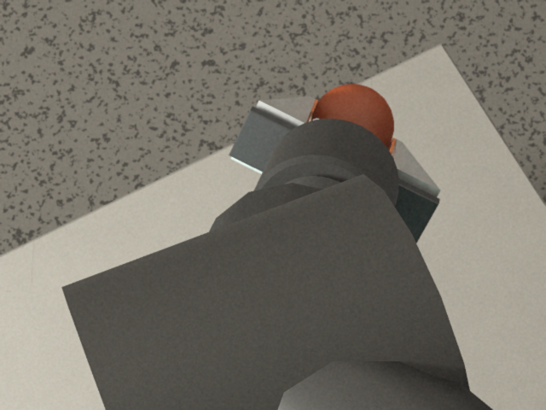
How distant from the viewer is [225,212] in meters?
0.54

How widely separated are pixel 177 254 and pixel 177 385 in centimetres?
5.1

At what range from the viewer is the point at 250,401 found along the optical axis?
17.18 inches

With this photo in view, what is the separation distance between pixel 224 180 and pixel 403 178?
1.152ft

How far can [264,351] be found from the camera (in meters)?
0.44

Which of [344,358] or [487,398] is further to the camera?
[487,398]

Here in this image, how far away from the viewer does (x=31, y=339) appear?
0.93m

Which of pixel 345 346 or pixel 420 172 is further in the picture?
pixel 420 172

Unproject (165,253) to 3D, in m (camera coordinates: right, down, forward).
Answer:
(-0.035, 0.016, 0.474)

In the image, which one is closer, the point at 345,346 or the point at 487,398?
the point at 345,346

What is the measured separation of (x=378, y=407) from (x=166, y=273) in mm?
79

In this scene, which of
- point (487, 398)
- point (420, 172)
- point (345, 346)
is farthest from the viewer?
point (487, 398)

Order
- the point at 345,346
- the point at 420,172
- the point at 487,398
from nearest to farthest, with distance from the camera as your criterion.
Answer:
the point at 345,346 → the point at 420,172 → the point at 487,398

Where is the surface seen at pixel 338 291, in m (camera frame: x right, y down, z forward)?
(0.020, 0.026, 0.445)

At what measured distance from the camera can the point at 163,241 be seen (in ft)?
3.15

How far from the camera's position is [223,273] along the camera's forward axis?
0.45 meters

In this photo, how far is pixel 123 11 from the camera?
68.34 inches

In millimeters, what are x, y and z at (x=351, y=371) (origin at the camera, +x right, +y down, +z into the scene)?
(24, 50, 438)

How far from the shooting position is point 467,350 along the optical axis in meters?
0.93

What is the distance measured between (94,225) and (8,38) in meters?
0.81

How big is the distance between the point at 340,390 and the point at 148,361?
0.06 metres

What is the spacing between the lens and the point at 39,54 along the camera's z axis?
171.4 centimetres

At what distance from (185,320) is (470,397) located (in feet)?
0.29
